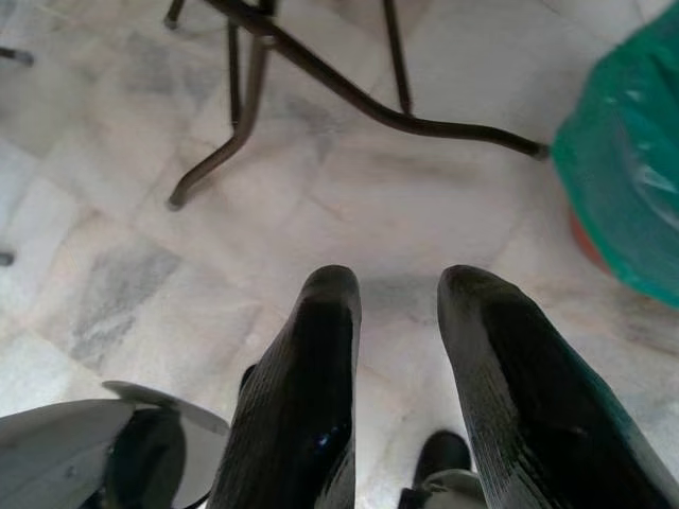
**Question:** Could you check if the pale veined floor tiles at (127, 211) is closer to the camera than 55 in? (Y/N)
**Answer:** Y

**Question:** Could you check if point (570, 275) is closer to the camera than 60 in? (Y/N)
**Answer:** Y

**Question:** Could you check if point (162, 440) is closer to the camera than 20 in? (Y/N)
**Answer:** Y

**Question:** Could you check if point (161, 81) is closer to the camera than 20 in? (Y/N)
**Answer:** N

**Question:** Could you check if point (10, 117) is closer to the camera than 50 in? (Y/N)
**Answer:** Y

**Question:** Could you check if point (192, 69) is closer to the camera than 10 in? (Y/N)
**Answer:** N

